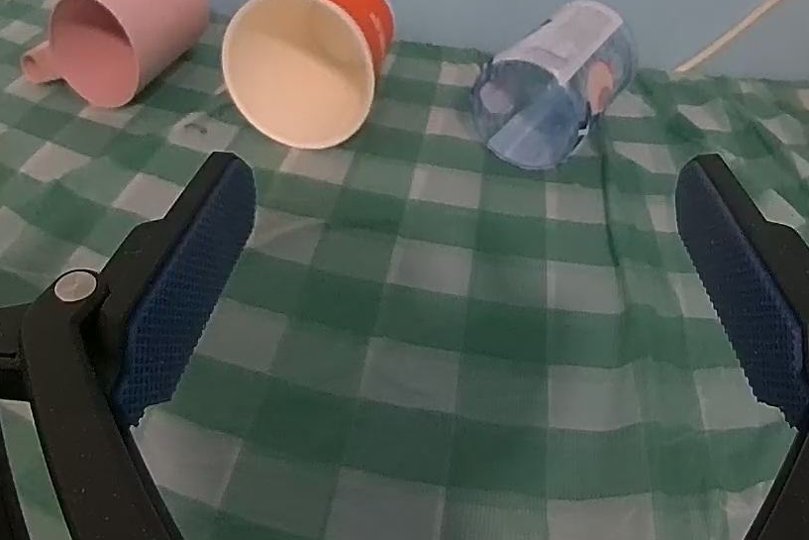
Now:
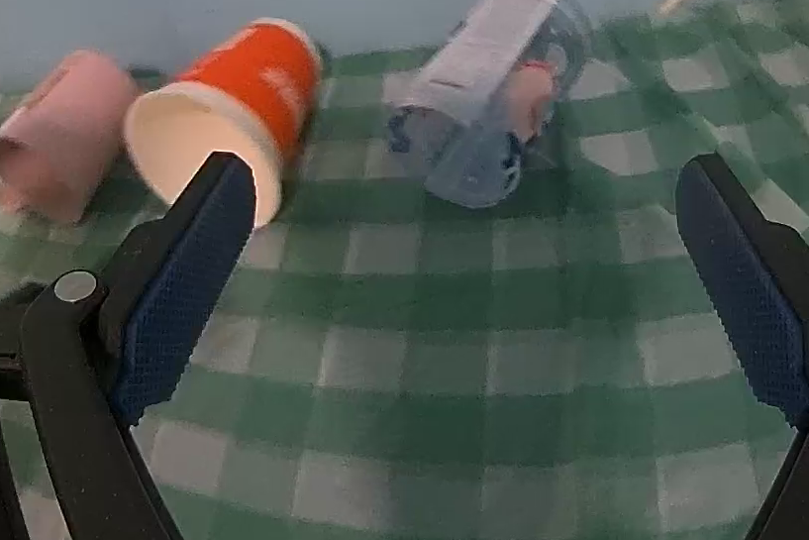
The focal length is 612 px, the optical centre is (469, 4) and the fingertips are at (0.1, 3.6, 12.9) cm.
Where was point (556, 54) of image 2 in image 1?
[616, 63]
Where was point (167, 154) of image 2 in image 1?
[250, 60]
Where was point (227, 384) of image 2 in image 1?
[289, 274]
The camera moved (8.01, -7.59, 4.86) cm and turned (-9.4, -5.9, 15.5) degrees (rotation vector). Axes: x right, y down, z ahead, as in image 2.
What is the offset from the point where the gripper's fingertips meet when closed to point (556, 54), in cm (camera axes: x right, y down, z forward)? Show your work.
In image 1: (616, 63)
Lens distortion: small
Without the rotation = (616, 63) rotated by (9.4, 5.9, -15.5) degrees = (682, -88)
Parallax in y = -88 − 54 = -142 px
Pixels from centre = -88 − 4 = -92 px
Depth = (focal length × move down − pixels from centre × move ahead) / parallax = (612 × (-7.59) − (-92) × 4.86) / (-142) = (-4645.08 − (-447.12)) / (-142) = -4197.96 / (-142) = 29.6 cm
Right of the camera = (x − centre x) × depth / focal length = (556 − 469) × 29.6 / 612 = 4.2 cm
Down from the camera = (y − centre y) × depth / focal length = (54 − 4) × 29.6 / 612 = 2.4 cm
Offset = (right, down, depth) − fingertips = (4.2, 2.4, 29.6) − (0.1, 3.6, 12.9) = (4.1, -1.2, 16.7) cm
Is that point where the fingertips would close? no
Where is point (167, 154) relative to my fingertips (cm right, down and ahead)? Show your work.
In image 1: (250, 60)
Lens distortion: too large to triangulate
Depth ≈ 29.7 cm
Right of the camera ≈ -16.4 cm
Down from the camera ≈ 8.1 cm
Offset = (right, down, depth) − fingertips = (-16.4, 8.1, 29.7) − (0.1, 3.6, 12.9) = (-16.5, 4.5, 16.8) cm
Is that point where the fingertips would close? no
